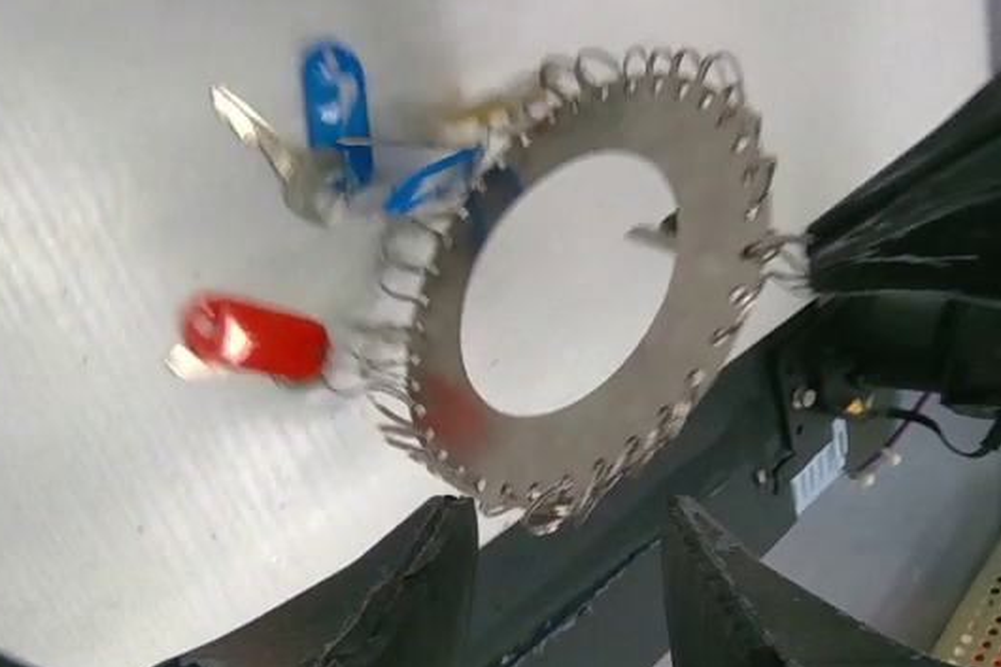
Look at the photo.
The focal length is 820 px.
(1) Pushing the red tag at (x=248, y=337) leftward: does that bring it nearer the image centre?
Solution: no
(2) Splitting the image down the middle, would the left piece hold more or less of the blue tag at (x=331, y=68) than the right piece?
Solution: more
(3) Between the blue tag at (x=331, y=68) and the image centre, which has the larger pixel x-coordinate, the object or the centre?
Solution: the centre
